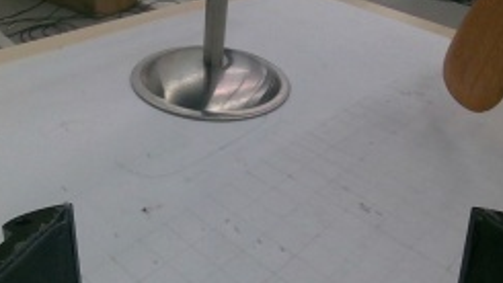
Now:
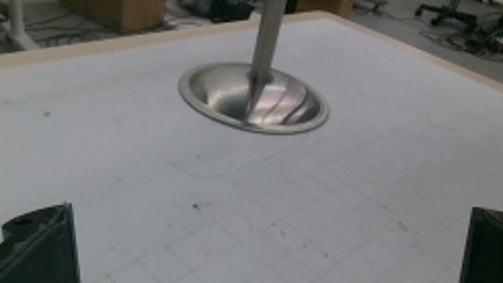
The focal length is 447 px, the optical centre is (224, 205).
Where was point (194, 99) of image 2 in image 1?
[146, 92]
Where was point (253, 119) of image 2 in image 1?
[211, 107]
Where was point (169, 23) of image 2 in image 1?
[143, 3]
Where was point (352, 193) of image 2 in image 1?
[311, 177]
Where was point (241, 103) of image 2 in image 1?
[196, 91]
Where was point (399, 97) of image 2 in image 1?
[365, 65]
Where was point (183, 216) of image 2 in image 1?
[131, 222]
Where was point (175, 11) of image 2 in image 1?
out of view
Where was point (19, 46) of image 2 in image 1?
out of view
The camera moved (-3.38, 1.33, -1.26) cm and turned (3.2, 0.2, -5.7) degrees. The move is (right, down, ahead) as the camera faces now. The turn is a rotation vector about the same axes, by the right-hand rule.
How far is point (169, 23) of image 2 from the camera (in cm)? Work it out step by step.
In image 1: (143, 3)
Lens distortion: small
Without the rotation = (143, 3) rotated by (-3.2, -0.2, 5.7) degrees = (162, 25)
Shift in x = 162 − 169 = -7 px, too small to triangulate
Estimated depth ≈ 233.7 cm
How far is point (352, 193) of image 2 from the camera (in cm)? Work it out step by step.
In image 1: (311, 177)
Lens distortion: small
Without the rotation = (311, 177) rotated by (-3.2, -0.2, 5.7) degrees = (310, 211)
Shift in x = 310 − 352 = -42 px
Pixels from centre = 310 − 224 = 86 px
Depth = (focal length × move right − pixels from centre × move ahead) / shift = (447 × (-3.38) − 86 × (-1.26)) / (-42) = (-1510.86 − (-108.36)) / (-42) = -1402.5 / (-42) = 33.4 cm
